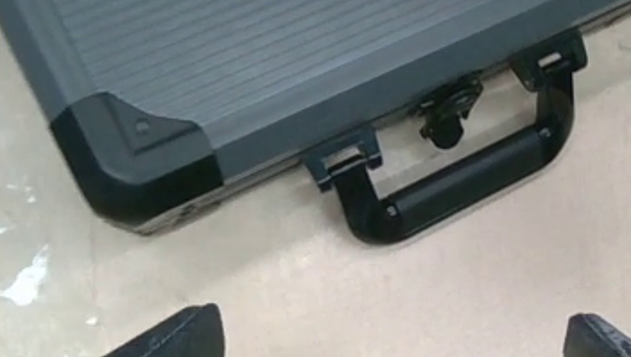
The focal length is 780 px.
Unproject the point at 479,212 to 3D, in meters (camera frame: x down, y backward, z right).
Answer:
(0.019, -0.416, 0.091)

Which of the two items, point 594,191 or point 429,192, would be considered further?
point 594,191

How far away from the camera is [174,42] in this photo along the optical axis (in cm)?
31.1

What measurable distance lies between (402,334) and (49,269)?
17.6 centimetres

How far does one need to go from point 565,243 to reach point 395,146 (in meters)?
0.111

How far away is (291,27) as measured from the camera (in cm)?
31.6

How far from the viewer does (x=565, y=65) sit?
0.385 metres

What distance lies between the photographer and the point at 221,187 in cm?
31.9

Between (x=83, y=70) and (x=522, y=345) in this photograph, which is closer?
(x=83, y=70)

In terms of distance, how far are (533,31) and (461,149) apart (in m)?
0.099

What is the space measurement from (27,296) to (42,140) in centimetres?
7.5

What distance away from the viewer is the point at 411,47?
12.62 inches

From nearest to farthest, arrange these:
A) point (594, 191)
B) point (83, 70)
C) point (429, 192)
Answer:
point (83, 70)
point (429, 192)
point (594, 191)

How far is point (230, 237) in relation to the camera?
40.1 centimetres

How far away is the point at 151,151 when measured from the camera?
303mm

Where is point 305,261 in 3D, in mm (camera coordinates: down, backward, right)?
(43, -403, -3)

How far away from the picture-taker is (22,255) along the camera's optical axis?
1.278 feet

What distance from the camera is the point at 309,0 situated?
0.319 m

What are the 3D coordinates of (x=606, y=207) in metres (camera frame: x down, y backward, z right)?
(0.016, -0.425, 0.168)

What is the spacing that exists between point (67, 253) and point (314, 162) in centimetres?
13.0

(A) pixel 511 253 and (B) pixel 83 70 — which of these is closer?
(B) pixel 83 70

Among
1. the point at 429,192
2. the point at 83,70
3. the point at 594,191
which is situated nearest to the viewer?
the point at 83,70

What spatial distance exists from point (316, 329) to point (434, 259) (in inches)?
2.85
